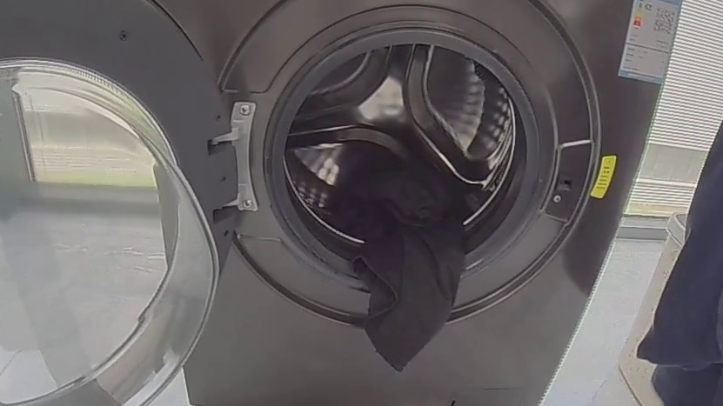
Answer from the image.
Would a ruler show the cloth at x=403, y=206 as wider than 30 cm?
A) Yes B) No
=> B
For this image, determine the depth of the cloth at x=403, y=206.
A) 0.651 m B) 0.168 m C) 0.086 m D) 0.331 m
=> A
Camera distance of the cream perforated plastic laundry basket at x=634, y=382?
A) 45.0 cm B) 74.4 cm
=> B
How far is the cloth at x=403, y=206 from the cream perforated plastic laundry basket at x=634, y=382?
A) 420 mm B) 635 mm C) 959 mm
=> B
